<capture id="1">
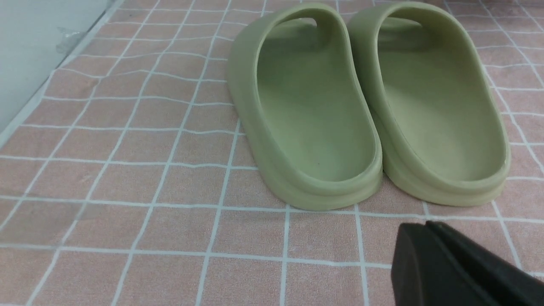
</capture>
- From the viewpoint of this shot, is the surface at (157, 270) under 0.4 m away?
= Yes
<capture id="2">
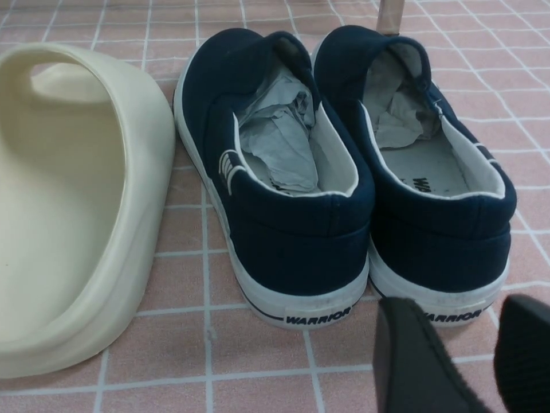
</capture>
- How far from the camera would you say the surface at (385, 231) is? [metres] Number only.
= 0.254
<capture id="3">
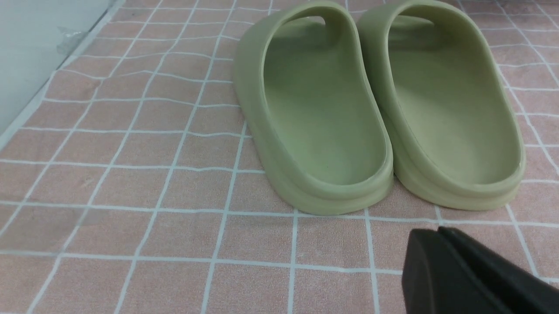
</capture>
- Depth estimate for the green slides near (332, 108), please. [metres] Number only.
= 0.322
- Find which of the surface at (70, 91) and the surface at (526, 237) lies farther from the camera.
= surface at (70, 91)
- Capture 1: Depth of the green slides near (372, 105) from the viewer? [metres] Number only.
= 0.304
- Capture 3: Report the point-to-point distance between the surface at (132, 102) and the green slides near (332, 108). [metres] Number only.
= 0.185
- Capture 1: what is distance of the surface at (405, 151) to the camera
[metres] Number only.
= 0.266
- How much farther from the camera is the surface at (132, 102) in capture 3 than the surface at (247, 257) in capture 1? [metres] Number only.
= 0.119
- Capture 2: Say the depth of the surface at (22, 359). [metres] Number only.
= 0.226
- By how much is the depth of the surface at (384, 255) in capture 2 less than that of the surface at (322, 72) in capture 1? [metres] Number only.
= 0.089
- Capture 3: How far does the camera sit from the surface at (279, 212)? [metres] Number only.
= 0.274
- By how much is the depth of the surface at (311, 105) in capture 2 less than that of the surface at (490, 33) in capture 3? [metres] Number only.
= 0.168
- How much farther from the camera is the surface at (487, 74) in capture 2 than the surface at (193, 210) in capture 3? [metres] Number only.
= 0.183
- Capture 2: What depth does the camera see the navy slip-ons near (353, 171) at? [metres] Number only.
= 0.239
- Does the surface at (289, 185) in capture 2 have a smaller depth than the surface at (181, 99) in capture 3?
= Yes
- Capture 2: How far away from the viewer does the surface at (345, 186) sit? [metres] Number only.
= 0.246
